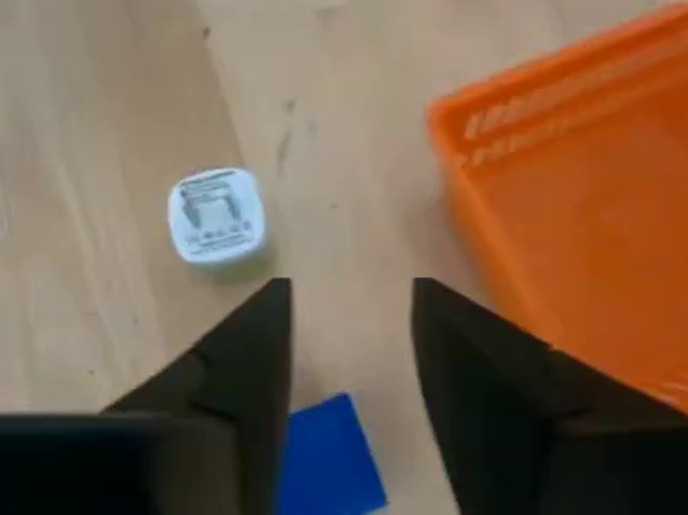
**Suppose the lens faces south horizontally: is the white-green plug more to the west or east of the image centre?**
East.

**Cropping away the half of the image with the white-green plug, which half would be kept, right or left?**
Right.

